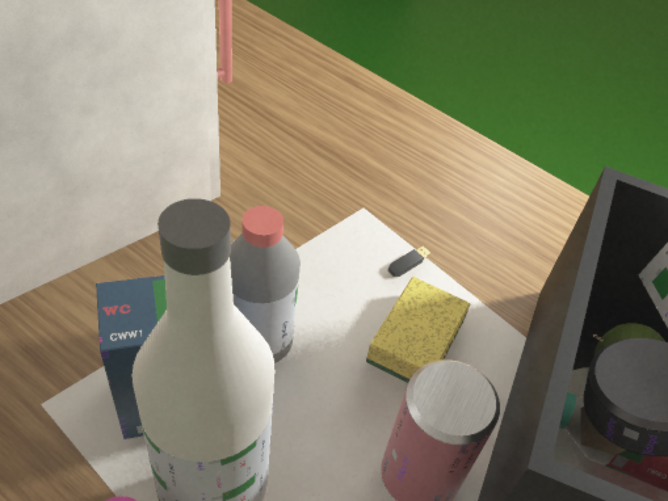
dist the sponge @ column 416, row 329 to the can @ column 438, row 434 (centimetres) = 17.8
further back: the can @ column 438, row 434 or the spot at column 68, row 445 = spot at column 68, row 445
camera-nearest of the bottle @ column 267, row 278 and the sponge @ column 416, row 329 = bottle
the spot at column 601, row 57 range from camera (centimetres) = 254.6
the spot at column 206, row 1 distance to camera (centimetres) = 58.3
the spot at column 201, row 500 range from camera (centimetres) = 43.1
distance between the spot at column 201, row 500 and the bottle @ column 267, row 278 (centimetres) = 17.0
